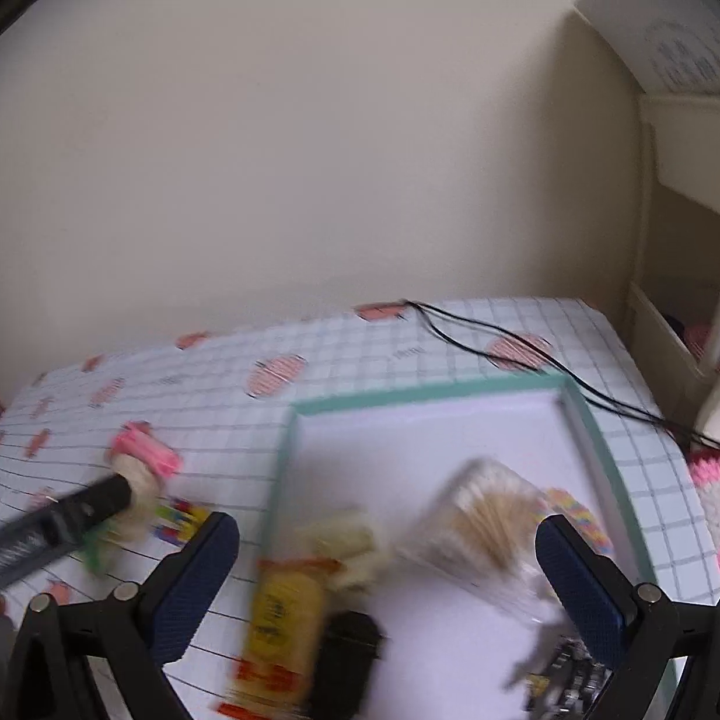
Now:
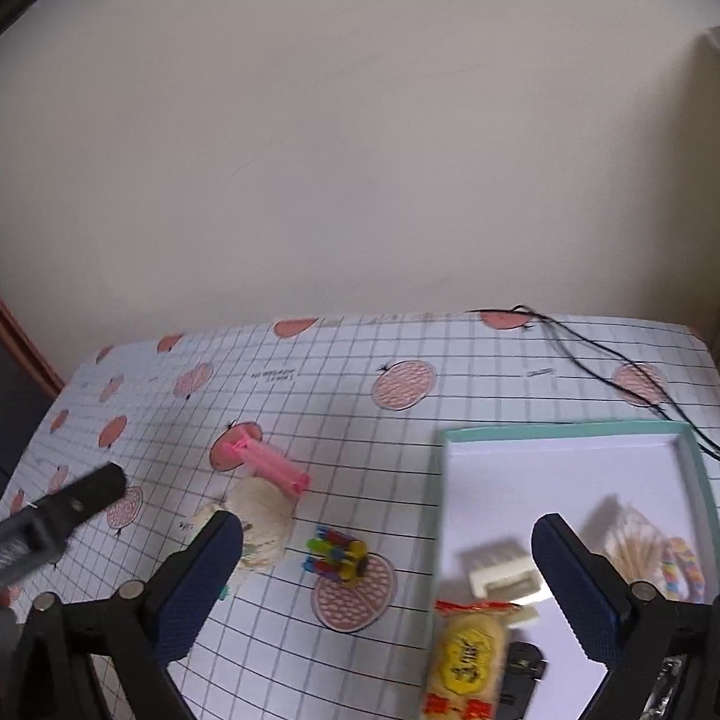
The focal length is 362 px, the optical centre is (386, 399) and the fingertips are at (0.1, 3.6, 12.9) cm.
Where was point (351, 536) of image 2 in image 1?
[202, 510]
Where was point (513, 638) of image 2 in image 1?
[337, 603]
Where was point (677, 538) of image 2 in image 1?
[556, 491]
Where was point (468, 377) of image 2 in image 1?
[335, 363]
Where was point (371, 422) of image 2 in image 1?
[240, 409]
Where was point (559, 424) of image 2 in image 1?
[419, 390]
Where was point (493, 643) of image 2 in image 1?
[304, 602]
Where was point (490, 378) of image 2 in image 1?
[357, 361]
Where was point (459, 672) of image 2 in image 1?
[262, 631]
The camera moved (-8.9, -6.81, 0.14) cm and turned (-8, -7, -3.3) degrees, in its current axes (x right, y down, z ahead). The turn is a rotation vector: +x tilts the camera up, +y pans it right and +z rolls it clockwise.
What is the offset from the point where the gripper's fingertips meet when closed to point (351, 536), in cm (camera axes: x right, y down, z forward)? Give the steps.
Match in image 1: (202, 510)
Lens distortion: too large to triangulate
Depth ~ 27.8 cm
Right of the camera ~ -2.9 cm
Down from the camera ~ 11.1 cm
From the fingertips = (right, down, depth) - fingertips = (-2.9, 11.1, 27.8) - (0.1, 3.6, 12.9) = (-3.0, 7.5, 14.9) cm
Between the fingers? no
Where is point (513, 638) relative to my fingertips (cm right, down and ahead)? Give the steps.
Match in image 1: (337, 603)
Lens distortion: too large to triangulate
Depth ~ 20.1 cm
Right of the camera ~ 8.9 cm
Down from the camera ~ 16.8 cm
From the fingertips = (right, down, depth) - fingertips = (8.9, 16.8, 20.1) - (0.1, 3.6, 12.9) = (8.8, 13.2, 7.2) cm
Between the fingers? no
